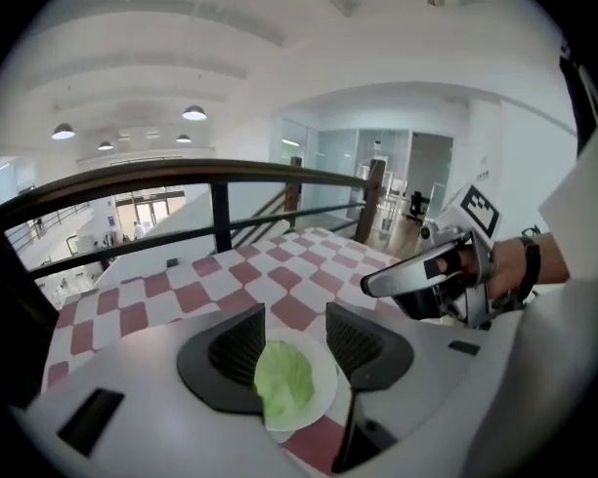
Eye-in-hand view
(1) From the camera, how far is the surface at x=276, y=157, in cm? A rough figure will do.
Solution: About 319 centimeters.
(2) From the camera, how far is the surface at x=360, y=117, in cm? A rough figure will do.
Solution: About 267 centimeters.
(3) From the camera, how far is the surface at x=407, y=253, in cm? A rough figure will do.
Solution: About 259 centimeters.
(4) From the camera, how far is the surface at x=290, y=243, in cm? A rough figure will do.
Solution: About 56 centimeters.
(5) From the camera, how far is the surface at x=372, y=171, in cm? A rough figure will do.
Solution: About 141 centimeters.
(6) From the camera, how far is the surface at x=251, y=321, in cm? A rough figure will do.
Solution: About 8 centimeters.
